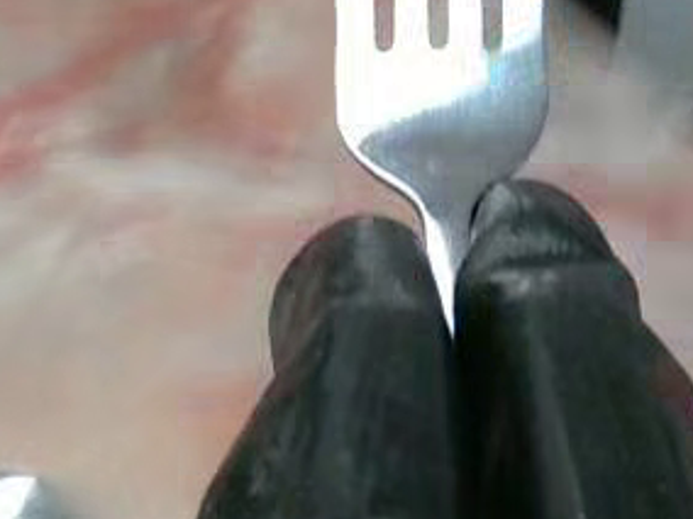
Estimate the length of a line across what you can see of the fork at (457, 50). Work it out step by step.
Physical span: about 2.3 cm
Endpoints: (339, 53), (546, 49)
Span in the image = sqrt((546 - 339)^2 + (53 - 49)^2) = 207 px
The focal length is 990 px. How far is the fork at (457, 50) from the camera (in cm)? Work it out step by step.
Distance = focal length * physical span / span in the image = 990 * 2.3 / 207 = 11.0 cm
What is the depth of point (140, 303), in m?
0.30
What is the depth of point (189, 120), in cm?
40.3
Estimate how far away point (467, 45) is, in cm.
10.9
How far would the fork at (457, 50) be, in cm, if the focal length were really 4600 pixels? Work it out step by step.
Distance = focal length * physical span / span in the image = 4600 * 2.3 / 207 = 51.1 cm
